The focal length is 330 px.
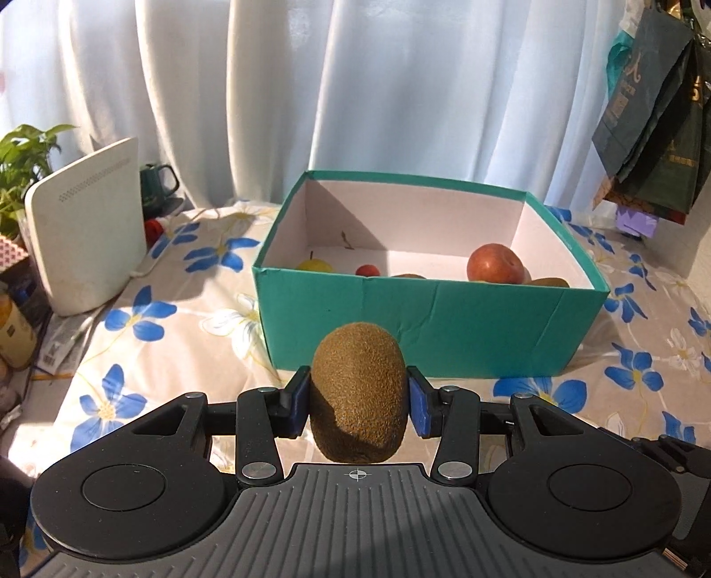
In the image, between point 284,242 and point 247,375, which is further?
point 284,242

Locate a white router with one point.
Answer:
(85, 226)

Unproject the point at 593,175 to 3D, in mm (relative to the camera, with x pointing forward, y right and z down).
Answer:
(572, 531, -266)

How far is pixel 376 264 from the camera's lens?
1.349 ft

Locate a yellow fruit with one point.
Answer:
(313, 265)

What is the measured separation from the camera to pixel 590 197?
0.611 meters

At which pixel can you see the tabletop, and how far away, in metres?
[186, 312], 0.332 metres

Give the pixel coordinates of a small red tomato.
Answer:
(368, 269)

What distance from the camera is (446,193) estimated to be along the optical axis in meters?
0.382

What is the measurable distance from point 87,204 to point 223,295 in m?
0.209

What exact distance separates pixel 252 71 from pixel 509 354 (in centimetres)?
49.9

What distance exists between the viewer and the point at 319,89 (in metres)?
0.453

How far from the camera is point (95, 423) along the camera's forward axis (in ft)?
0.705

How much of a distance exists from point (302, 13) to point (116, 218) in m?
0.398

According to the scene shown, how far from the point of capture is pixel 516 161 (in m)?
0.560

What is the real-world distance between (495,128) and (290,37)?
39.5cm

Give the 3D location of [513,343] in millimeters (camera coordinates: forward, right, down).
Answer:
(252, 129, 40)

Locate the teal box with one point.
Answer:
[425,329]

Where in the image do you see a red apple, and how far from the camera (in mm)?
[493,263], 338 mm

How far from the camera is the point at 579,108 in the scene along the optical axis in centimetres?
46.8

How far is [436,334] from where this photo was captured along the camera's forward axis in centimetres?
24.6

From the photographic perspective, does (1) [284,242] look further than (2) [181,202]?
No

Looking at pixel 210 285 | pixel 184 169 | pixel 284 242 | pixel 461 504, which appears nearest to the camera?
pixel 461 504
